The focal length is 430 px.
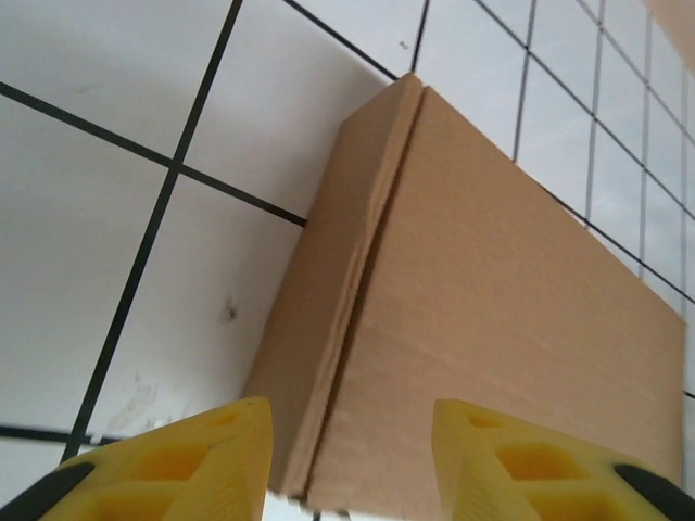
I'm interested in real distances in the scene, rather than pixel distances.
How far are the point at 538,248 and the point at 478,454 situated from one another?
159mm

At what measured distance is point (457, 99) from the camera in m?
0.266

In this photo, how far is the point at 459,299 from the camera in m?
0.170

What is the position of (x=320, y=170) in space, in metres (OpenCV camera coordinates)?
(-0.012, -0.043, 0.202)

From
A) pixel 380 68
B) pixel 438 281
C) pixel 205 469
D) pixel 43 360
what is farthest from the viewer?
pixel 380 68

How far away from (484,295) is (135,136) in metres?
0.150

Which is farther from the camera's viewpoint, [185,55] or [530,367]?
[530,367]

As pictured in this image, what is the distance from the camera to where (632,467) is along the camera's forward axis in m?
0.064

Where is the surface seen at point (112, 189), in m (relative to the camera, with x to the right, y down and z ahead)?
(-0.082, -0.026, 0.151)

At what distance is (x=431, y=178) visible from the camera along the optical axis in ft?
0.552

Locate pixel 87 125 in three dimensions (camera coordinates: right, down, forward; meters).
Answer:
(-0.090, -0.048, 0.148)

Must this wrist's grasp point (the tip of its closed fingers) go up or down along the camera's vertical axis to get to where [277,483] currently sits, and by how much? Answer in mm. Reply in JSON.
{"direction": "down", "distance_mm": 31}

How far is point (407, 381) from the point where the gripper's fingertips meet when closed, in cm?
6.2

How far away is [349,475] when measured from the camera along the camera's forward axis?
134 mm

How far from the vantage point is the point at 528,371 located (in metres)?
0.191

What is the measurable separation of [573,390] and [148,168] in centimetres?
21.7

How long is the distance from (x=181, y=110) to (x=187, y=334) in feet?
0.287

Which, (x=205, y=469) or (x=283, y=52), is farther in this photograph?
(x=283, y=52)

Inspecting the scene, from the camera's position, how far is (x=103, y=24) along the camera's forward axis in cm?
15.5

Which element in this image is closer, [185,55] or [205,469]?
[205,469]

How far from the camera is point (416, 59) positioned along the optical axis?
0.814 feet

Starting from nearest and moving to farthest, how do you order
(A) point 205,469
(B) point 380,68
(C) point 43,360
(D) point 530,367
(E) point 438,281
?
(A) point 205,469 → (C) point 43,360 → (E) point 438,281 → (D) point 530,367 → (B) point 380,68

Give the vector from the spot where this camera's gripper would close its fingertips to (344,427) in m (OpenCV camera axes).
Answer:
(-0.002, 0.018, 0.041)

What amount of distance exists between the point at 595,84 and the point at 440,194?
30.8cm

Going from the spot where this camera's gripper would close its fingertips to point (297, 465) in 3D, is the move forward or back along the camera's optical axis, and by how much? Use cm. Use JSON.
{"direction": "forward", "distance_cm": 3.3}

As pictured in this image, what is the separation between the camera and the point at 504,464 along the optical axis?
7.1 cm

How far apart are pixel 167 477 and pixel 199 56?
16.1cm
